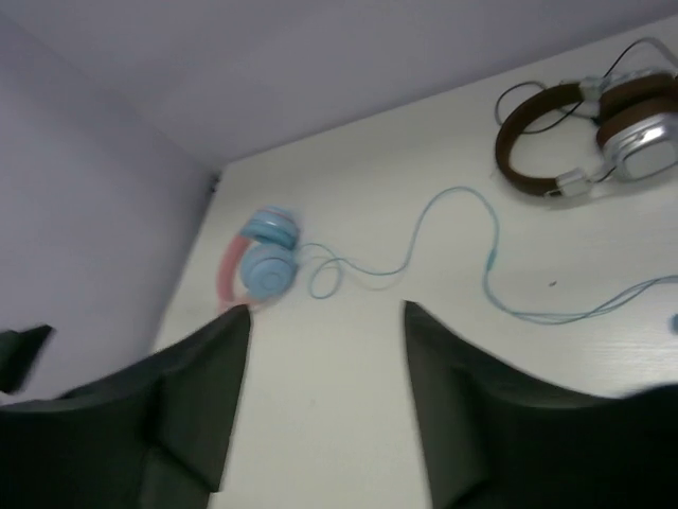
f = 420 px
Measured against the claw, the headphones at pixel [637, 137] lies right.
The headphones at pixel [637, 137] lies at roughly 39.5 centimeters from the camera.
